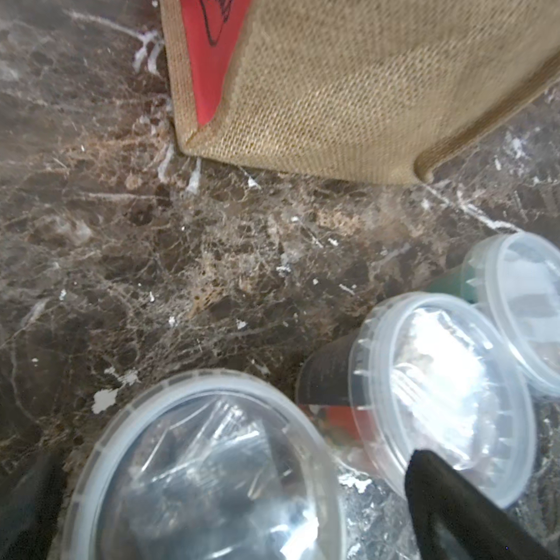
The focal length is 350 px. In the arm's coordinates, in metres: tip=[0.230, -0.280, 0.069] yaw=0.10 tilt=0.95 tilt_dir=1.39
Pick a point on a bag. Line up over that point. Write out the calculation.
Bag: pixel (344, 66)
Spot straight below the gripper: (233, 471)
Gap right in the image: about 0.042 m
Gap up in the image: about 0.142 m
Image right, in the arm's axes = (cos(yaw), sin(yaw)) = (cos(0.10), sin(0.10)) = (0.995, 0.100)
Image up, in the arm's axes = (-sin(yaw), cos(yaw)) = (-0.100, 0.995)
Move = gap right * image right + gap up * image up = 0.042 * (0.995, 0.100) + 0.142 * (-0.100, 0.995) = (0.028, 0.145) m
Goal = tip + move = (0.230, -0.280) + (0.028, 0.145) = (0.258, -0.135) m
Distance to move = sqrt(0.028^2 + 0.145^2) = 0.148 m
Already lined up (within 0.02 m)? 0.148 >= 0.02, so no
